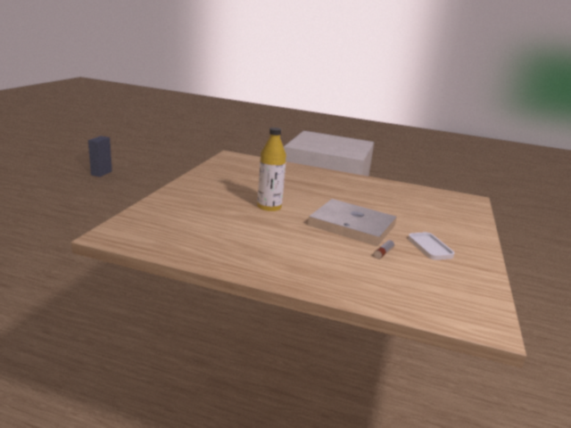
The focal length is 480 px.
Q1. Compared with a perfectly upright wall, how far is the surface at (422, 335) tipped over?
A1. 0 degrees

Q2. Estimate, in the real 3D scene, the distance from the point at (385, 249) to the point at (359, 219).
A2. 140 millimetres

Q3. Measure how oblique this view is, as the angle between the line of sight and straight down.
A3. 66 degrees

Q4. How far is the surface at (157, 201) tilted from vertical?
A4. 90 degrees

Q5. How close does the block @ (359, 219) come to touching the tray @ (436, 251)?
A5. 50 millimetres

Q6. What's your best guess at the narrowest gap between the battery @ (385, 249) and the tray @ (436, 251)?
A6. 64 millimetres

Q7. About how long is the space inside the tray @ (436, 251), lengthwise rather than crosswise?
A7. 107 millimetres

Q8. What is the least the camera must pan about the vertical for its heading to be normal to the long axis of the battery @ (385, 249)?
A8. 55 degrees

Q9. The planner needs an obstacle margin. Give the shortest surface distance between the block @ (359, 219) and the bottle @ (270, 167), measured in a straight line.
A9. 104 millimetres

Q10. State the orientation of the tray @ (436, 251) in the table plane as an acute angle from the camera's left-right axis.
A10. 73 degrees

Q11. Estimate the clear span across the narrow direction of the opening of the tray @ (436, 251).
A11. 58 millimetres

